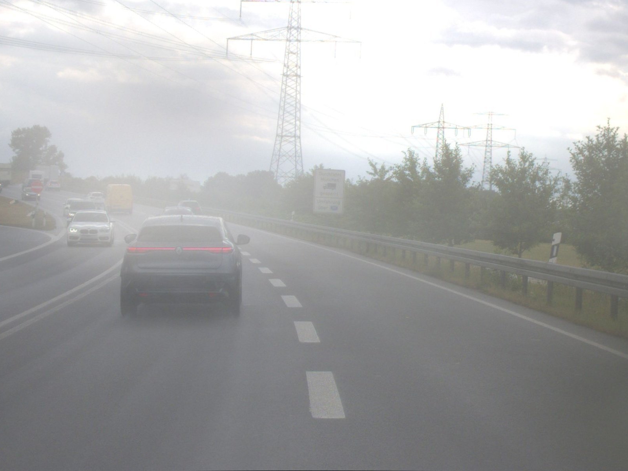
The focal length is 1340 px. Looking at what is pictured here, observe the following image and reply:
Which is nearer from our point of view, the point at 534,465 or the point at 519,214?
the point at 534,465

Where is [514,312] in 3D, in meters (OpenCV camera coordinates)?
(3.12, 1.19, 20.92)

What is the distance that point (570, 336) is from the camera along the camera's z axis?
55.8 feet

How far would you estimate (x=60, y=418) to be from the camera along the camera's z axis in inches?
394

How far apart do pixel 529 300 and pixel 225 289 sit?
23.5ft

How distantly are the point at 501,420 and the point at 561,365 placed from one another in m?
3.94

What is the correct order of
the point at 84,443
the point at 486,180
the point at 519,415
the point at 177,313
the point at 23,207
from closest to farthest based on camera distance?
the point at 84,443 < the point at 519,415 < the point at 177,313 < the point at 486,180 < the point at 23,207

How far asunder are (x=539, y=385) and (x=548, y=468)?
4.39 m

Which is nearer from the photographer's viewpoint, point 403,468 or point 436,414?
point 403,468

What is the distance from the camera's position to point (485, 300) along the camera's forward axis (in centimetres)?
2423

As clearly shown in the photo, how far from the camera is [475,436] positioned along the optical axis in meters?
9.32

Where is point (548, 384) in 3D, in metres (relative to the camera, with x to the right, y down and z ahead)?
(2.14, 1.36, 12.32)

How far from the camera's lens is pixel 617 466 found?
8.28 metres

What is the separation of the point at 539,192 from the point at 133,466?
42.2 meters

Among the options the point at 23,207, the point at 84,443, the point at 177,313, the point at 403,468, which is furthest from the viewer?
the point at 23,207

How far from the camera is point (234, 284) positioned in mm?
18546

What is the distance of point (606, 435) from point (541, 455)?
1.15 metres

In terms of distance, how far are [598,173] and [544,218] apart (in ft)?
32.5

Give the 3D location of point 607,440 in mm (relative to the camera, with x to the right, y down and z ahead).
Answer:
(2023, 1409, 9302)

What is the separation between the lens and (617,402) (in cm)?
1115

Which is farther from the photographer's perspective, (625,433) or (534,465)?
(625,433)

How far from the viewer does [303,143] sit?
230 feet

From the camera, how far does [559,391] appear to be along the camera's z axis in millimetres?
12020
